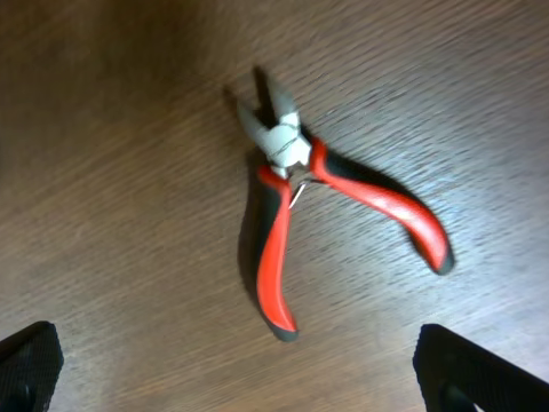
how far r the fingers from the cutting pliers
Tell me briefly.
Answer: Approximately 6.6 centimetres.
